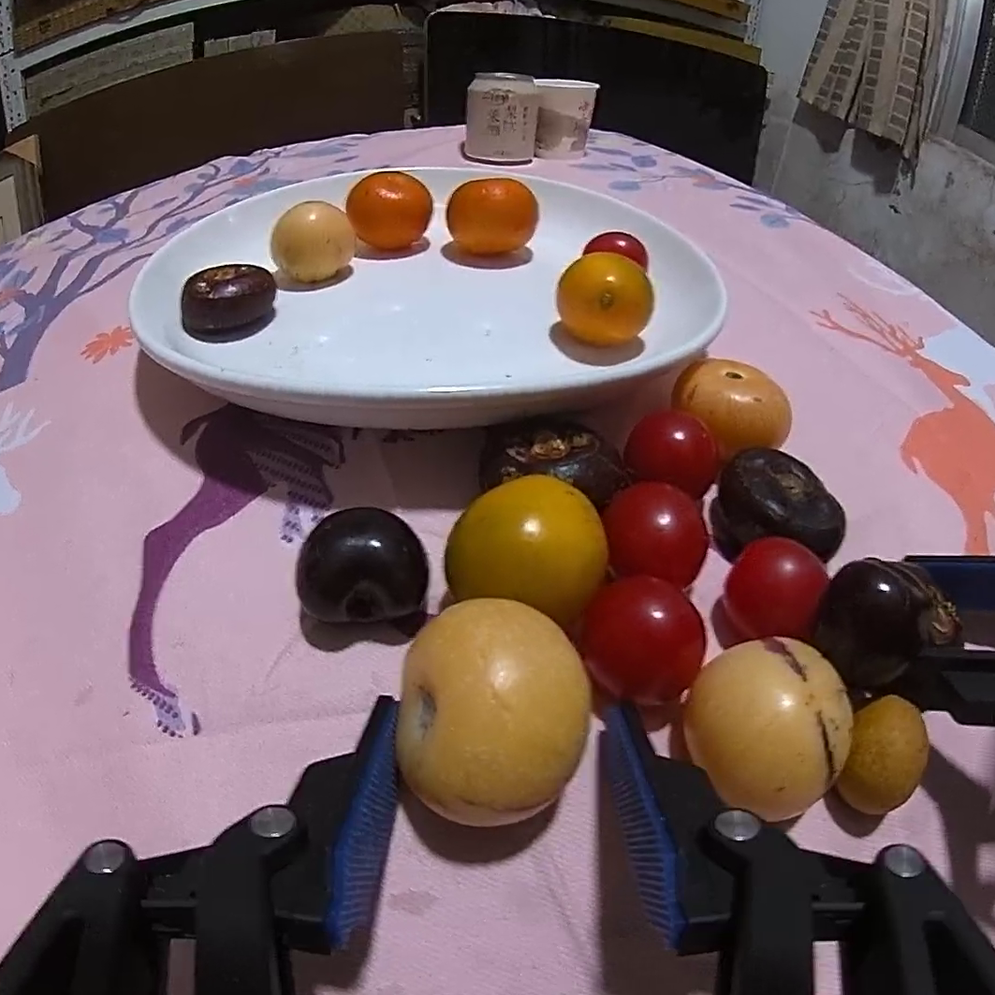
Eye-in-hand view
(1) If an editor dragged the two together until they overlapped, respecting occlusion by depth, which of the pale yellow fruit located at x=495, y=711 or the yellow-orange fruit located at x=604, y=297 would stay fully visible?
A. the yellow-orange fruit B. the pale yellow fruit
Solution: B. the pale yellow fruit
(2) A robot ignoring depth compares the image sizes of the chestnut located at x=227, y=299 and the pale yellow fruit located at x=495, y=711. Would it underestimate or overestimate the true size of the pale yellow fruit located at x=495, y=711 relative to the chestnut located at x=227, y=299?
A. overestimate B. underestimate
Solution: A. overestimate
